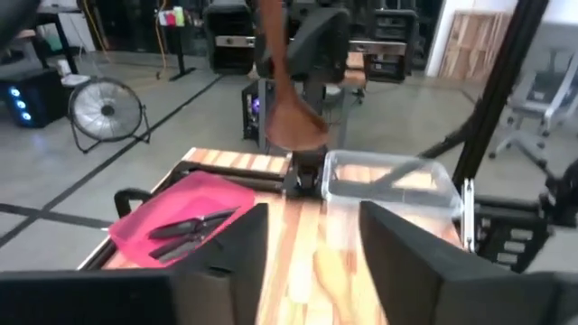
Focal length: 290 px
Query: How far is the tray @ (158, 236) from where the picture was taken, in m?
Result: ~0.62m
Query: How far back from the lens is pixel (56, 125), in m?
Result: ~3.01m
Query: How far away from the viewer does pixel (228, 88) sit, in m?
Result: ~4.08m
